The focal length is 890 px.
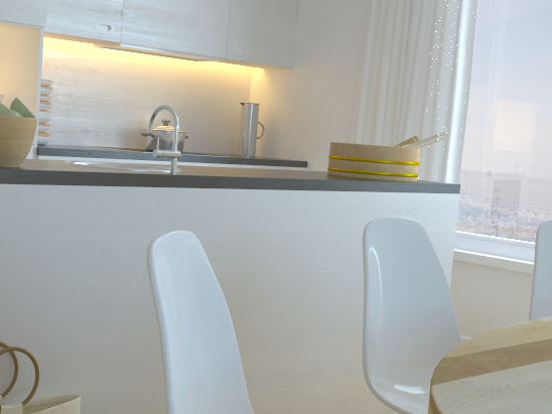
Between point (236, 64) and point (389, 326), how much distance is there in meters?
4.01

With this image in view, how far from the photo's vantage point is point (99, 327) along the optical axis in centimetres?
260

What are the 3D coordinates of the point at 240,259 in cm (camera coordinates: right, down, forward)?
(-12, 17, 298)

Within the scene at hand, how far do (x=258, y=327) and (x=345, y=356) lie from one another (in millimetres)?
502

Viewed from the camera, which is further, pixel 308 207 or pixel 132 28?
pixel 132 28

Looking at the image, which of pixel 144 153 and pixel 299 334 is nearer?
pixel 299 334

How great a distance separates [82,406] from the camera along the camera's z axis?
258 cm

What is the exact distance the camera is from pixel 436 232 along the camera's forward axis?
377 cm

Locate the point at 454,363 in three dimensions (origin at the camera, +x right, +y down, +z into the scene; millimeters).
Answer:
(303, 267, 1566)

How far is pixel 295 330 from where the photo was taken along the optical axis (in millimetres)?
3219

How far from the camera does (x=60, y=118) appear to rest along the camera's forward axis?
16.9 feet

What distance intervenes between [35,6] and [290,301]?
2.12m

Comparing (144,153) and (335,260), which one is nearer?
(335,260)

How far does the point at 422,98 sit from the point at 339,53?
30.0 inches

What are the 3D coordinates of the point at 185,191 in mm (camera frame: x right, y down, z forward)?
(-282, -47, 2776)

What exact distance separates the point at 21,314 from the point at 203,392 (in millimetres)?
914

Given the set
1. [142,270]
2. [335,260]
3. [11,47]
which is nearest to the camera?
[142,270]

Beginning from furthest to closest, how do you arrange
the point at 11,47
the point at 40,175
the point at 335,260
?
the point at 11,47 > the point at 335,260 > the point at 40,175

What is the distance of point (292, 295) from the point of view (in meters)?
3.19

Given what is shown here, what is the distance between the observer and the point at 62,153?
4506 mm

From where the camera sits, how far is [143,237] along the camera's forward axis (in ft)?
8.78

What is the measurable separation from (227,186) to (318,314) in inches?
27.0

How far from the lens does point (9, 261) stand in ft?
7.73
